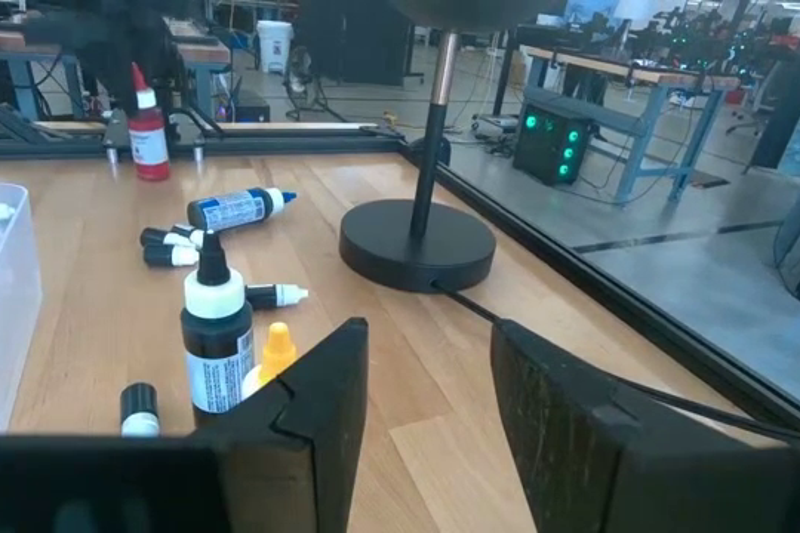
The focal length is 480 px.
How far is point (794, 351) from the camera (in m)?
2.028
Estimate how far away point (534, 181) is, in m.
3.669
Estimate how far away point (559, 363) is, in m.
0.079
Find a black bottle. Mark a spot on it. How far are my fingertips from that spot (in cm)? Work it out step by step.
Where the fingertips would meet: pixel (426, 349), depth ≈ 10.9 cm
Black bottle: pixel (215, 313), depth ≈ 22.5 cm
Ahead = object depth − fingertip depth = 22.5 − 10.9 = 11.6 cm
Right of the fingertips ≈ -8.8 cm
Down from the fingertips ≈ 0.3 cm
Total distance = √(ahead² + right² + down²) = √(11.6² + (-8.8)² + 0.3²) = 14.6 cm
